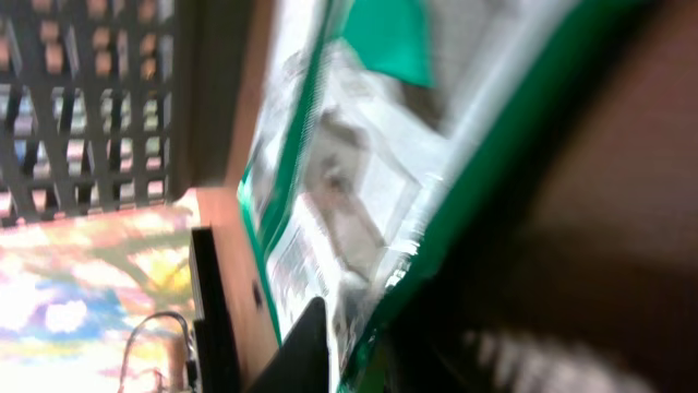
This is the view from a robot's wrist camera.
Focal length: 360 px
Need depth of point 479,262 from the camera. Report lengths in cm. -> Roughly 7.6 cm
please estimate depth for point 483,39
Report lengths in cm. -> Roughly 7.0 cm
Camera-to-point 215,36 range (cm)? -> Roughly 21.7 cm
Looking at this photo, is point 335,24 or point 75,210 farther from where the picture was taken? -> Point 75,210
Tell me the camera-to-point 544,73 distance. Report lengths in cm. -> Roughly 6.1 cm
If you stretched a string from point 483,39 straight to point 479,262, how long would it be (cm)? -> Roughly 4.6 cm
